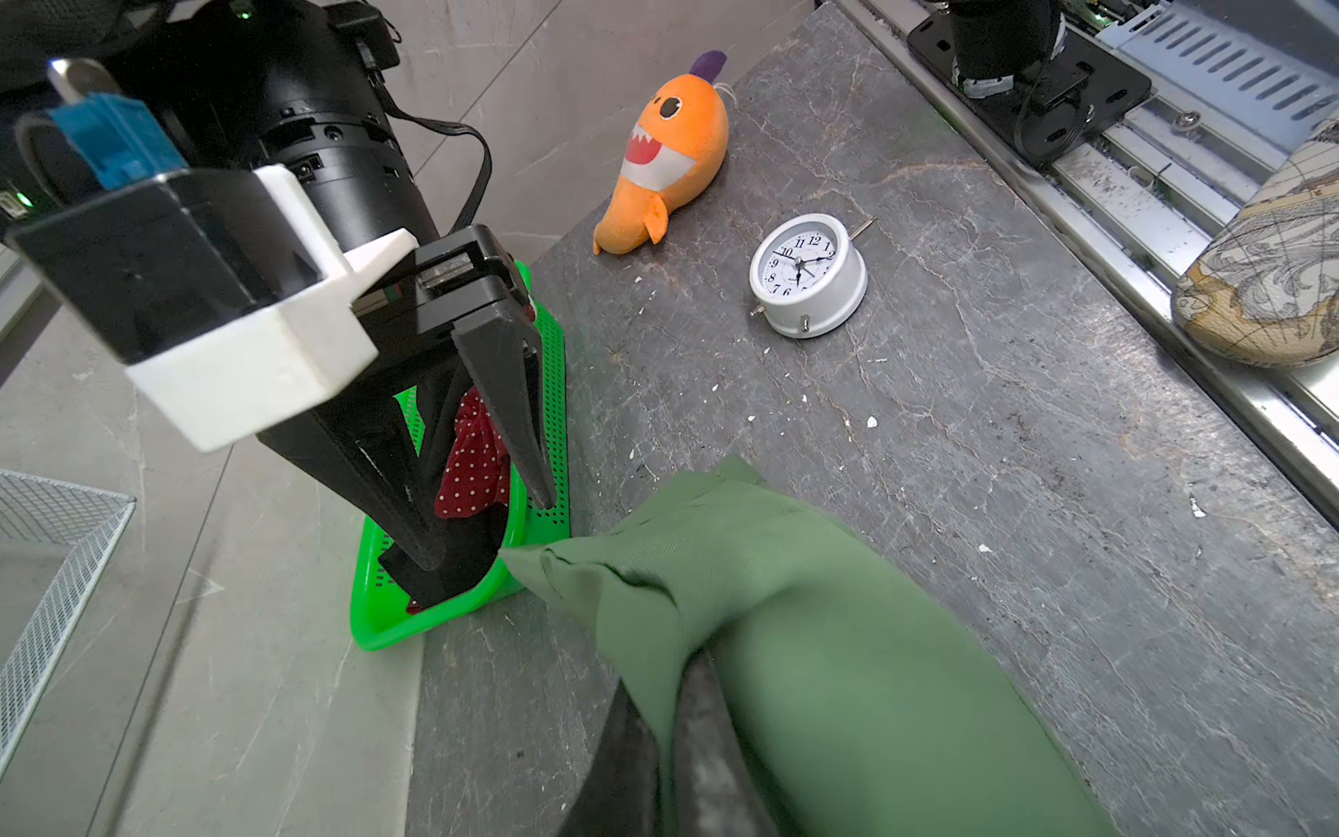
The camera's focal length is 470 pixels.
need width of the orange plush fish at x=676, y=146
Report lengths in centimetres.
About 9.6 cm

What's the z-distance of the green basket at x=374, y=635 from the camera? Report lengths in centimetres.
About 45.5 cm

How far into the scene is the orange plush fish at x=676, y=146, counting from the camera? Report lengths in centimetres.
About 47.5 cm

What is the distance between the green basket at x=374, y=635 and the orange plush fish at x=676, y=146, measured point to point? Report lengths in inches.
About 21.3 in

